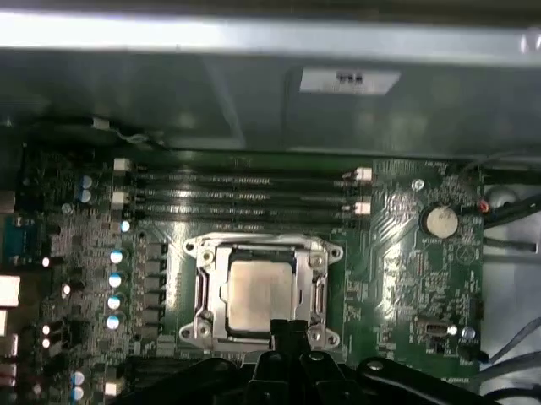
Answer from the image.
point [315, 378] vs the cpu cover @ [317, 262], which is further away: cpu cover @ [317, 262]
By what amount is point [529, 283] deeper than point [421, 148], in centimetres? 3.4
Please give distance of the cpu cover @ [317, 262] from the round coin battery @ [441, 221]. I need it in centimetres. 8.3
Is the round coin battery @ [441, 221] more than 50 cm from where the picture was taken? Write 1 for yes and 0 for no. 0
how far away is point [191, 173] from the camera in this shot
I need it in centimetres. 21.8
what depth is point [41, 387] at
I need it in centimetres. 20.5
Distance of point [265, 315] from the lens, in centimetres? 20.7
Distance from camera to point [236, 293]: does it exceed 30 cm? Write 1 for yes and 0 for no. 0
